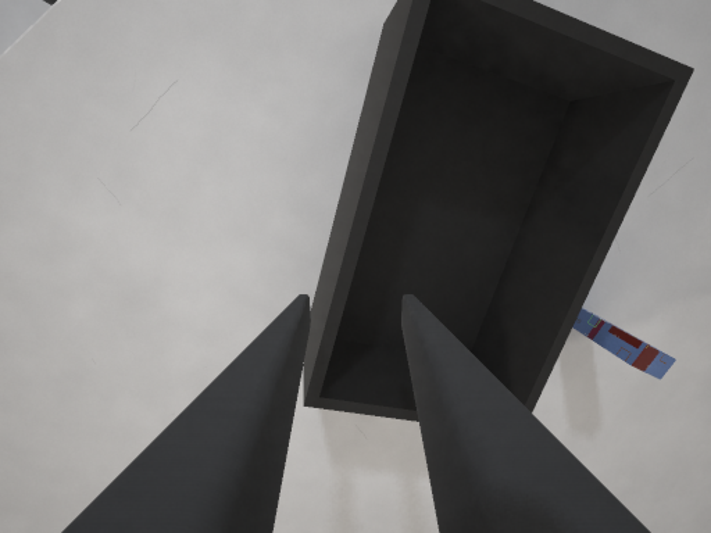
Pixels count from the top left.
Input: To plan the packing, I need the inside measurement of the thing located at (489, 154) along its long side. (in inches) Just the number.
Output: 7
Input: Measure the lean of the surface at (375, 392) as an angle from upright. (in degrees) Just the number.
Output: 0
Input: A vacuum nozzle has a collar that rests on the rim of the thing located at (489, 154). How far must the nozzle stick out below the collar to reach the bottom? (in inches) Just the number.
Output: 2
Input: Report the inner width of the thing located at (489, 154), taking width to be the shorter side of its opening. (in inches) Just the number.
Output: 4
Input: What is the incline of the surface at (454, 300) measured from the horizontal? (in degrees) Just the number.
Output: 0
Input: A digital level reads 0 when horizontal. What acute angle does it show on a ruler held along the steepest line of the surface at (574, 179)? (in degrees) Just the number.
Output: 90
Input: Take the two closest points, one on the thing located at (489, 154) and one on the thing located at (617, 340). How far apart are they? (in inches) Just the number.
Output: 2
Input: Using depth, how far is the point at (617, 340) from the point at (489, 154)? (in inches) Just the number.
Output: 5
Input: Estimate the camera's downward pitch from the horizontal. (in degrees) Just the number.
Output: 71
